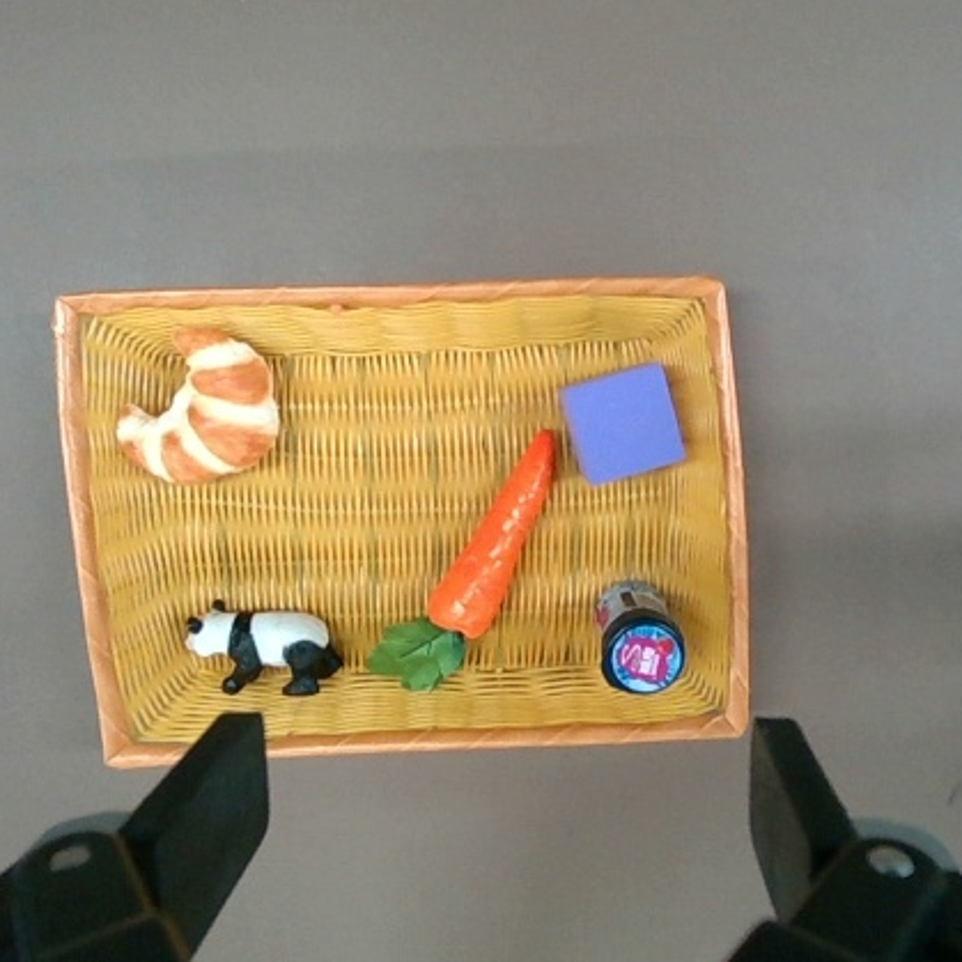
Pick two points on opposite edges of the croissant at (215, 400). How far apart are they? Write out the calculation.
Actual span ≈ 9.5 cm
Opposite edges: (162, 478), (251, 350)
Span in pixels = sqrt((251 - 162)^2 + (478 - 350)^2) = 156 px
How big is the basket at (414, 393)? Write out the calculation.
Actual span ≈ 39.4 cm
Opposite edges: (74, 532), (742, 499)
Span in pixels = sqrt((742 - 74)^2 + (532 - 499)^2) = 669 px
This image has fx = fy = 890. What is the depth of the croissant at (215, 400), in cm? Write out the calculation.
Depth = focal length * actual span / span in pixels = 890 * 9.5 / 156 = 54.2 cm
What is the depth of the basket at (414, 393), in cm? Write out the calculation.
Depth = focal length * actual span / span in pixels = 890 * 39.4 / 669 = 52.4 cm
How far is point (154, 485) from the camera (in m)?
0.565
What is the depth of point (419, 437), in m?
0.584
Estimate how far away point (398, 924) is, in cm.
61.7
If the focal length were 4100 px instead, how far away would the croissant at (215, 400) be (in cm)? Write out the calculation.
Depth = focal length * actual span / span in pixels = 4100 * 9.5 / 156 = 249.7 cm
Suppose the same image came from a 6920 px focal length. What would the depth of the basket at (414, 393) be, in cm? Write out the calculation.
Depth = focal length * actual span / span in pixels = 6920 * 39.4 / 669 = 407.5 cm
